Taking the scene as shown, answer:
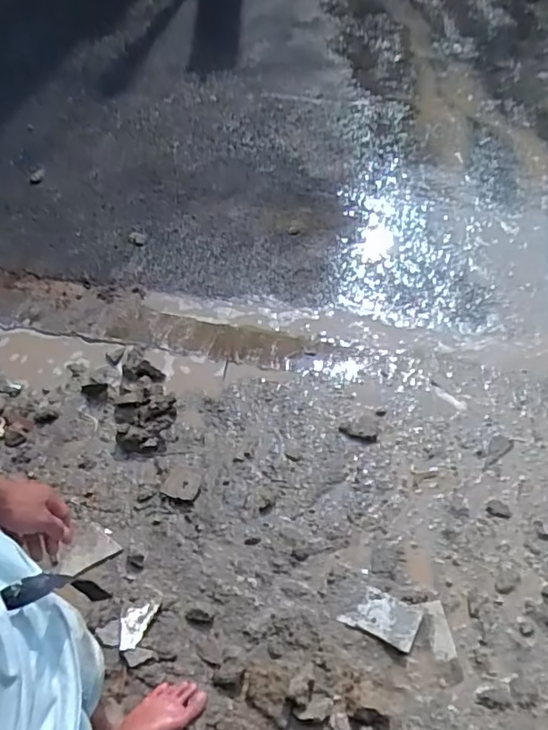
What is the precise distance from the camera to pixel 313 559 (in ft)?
4.53

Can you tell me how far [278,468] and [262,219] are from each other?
97.6cm

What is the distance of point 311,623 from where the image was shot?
1.29 m

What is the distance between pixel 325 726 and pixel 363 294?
1291 mm

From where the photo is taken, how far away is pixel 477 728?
1176 millimetres

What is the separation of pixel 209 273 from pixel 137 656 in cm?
123.6

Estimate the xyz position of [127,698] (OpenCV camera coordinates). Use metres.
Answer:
(-0.312, 0.709, 1.192)

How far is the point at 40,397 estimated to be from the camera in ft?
5.53

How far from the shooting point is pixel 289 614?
1.30m

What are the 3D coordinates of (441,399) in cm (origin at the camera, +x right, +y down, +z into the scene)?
(50.5, 10.4, 169.1)

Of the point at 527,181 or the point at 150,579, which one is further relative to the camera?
the point at 527,181

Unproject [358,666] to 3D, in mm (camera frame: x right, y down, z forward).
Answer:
(186, 664, 1237)

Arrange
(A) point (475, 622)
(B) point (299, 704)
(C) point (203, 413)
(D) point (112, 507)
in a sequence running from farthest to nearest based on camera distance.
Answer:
(C) point (203, 413) → (D) point (112, 507) → (A) point (475, 622) → (B) point (299, 704)

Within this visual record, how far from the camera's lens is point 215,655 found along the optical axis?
1253 mm

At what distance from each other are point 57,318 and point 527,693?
168.1 cm

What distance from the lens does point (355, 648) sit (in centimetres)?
125.9

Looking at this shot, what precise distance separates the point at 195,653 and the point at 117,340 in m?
0.96

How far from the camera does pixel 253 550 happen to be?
4.581 feet

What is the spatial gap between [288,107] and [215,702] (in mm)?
2259

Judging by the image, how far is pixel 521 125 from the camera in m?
2.55

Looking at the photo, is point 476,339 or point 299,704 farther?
point 476,339

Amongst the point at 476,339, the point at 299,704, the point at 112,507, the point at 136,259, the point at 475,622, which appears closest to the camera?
the point at 299,704
